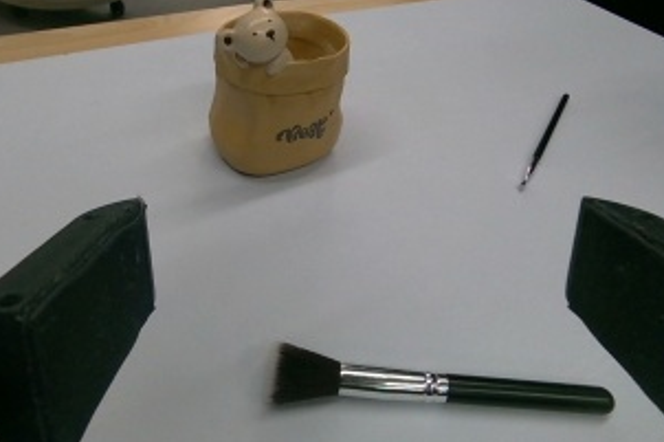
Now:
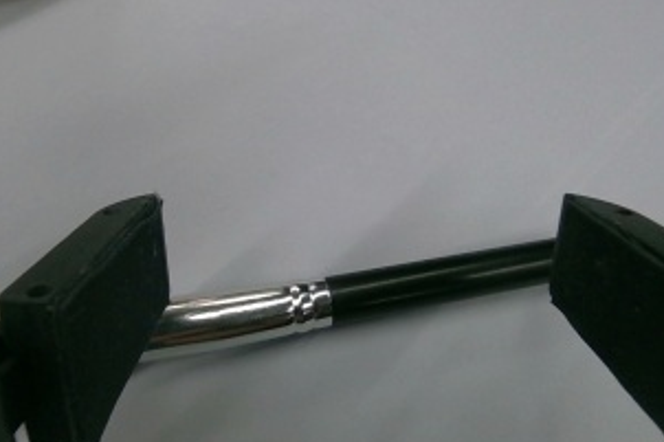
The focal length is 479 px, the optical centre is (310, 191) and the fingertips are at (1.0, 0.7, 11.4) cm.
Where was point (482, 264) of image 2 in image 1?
[541, 389]
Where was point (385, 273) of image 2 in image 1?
[480, 380]
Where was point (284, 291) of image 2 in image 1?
[421, 374]
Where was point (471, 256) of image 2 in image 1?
[534, 382]
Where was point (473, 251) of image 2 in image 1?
[534, 380]
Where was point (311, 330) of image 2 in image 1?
[432, 403]
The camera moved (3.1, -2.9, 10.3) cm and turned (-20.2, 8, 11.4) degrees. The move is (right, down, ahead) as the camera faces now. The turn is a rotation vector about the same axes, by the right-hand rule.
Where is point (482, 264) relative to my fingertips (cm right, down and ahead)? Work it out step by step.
In image 1: (541, 389)
Lens distortion: small
With the camera's turn undone = (541, 389) rotated by (20.2, -8, -11.4) degrees = (467, 168)
Disparity in y = 168 - 264 = -96 px
Pixels from centre = 168 - 191 = -23 px
Depth = (focal length × move down - pixels from centre × move ahead) / disparity = (479 × (-2.9) - (-23) × 10.3) / (-96) = (-1389.1 - (-236.9)) / (-96) = -1152.2 / (-96) = 12.0 cm
Right of the camera = (x - centre x) × depth / focal length = (482 - 310) × 12.0 / 479 = 4.3 cm
Down from the camera = (y - centre y) × depth / focal length = (264 - 191) × 12.0 / 479 = 1.8 cm
Offset = (right, down, depth) - fingertips = (4.3, 1.8, 12.0) - (1.0, 0.7, 11.4) = (3.3, 1.1, 0.6) cm
Between the fingers? maybe
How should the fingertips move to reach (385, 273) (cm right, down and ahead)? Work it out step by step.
In image 1: (480, 380)
Lens distortion: small
With the camera's turn undone = (480, 380) rotated by (20.2, -8, -11.4) degrees = (415, 173)
Disparity in y = 173 - 273 = -100 px
Pixels from centre = 173 - 191 = -18 px
Depth = (focal length × move down - pixels from centre × move ahead) / disparity = (479 × (-2.9) - (-18) × 10.3) / (-100) = (-1389.1 - (-185.4)) / (-100) = -1203.7 / (-100) = 12.0 cm
Right of the camera = (x - centre x) × depth / focal length = (385 - 310) × 12.0 / 479 = 1.9 cm
Down from the camera = (y - centre y) × depth / focal length = (273 - 191) × 12.0 / 479 = 2.1 cm
Offset = (right, down, depth) - fingertips = (1.9, 2.1, 12.0) - (1.0, 0.7, 11.4) = (0.9, 1.4, 0.6) cm
Between the fingers? maybe
